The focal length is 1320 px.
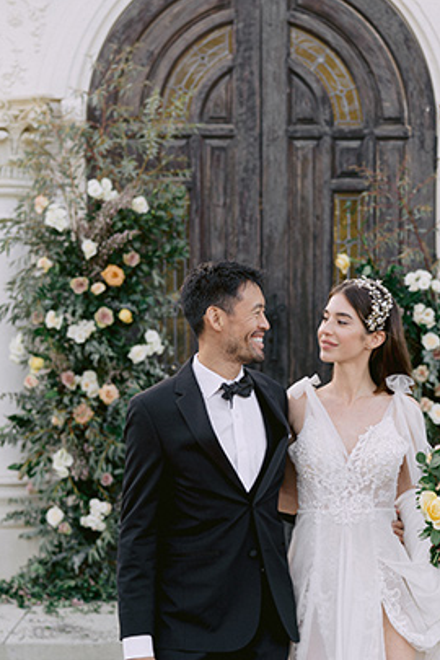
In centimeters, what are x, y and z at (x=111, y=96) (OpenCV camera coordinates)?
(-67, -144, 836)

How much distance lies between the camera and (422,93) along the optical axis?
8.22 metres

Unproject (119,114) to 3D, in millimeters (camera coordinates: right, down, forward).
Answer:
(-597, -1283, 8030)

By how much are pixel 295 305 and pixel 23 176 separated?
1.84 metres

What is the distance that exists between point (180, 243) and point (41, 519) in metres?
1.83

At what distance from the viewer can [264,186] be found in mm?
8269

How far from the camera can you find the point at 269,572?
360cm

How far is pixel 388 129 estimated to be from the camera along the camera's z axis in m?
8.23

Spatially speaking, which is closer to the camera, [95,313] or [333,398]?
[333,398]

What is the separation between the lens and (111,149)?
830 centimetres

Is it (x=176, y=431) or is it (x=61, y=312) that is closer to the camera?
(x=176, y=431)

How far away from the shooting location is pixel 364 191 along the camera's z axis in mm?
8256

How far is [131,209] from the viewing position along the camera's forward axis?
25.0 feet

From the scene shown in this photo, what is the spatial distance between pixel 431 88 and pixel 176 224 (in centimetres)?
184

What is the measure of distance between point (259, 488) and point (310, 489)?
445mm

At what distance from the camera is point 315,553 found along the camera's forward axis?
13.0 feet

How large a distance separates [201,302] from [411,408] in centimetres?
88

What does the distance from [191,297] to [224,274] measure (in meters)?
0.11

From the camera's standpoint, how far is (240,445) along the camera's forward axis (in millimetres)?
3632

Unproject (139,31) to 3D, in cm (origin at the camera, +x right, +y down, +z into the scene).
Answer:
(-49, -184, 832)
